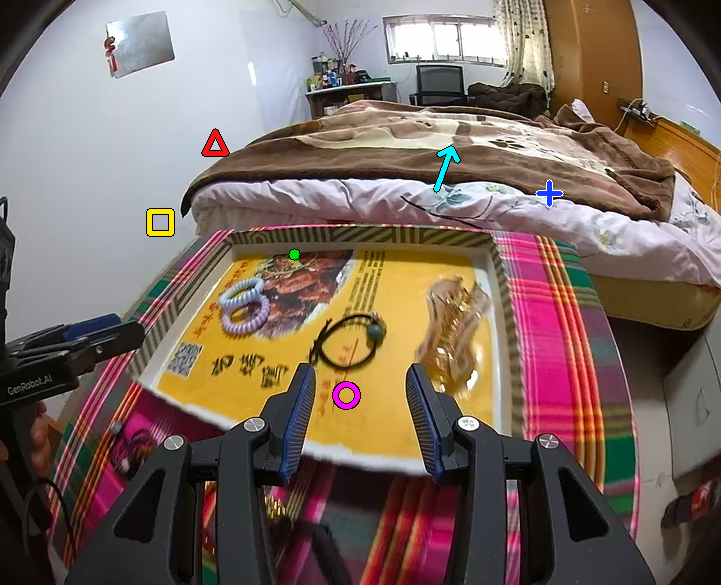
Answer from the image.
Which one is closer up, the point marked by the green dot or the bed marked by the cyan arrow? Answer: Pretty sure it's the point marked by the green dot.
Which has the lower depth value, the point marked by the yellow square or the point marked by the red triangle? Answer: The point marked by the yellow square is nearer.
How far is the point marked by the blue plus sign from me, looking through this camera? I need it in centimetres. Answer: 50.3 cm from the camera.
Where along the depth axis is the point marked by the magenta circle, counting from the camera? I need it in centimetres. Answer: Close to 19.4 cm.
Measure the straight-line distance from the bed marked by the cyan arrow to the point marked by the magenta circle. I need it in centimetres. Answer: About 78.6 cm.
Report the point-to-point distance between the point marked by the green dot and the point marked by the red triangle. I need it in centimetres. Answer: Roughly 156.3 cm.
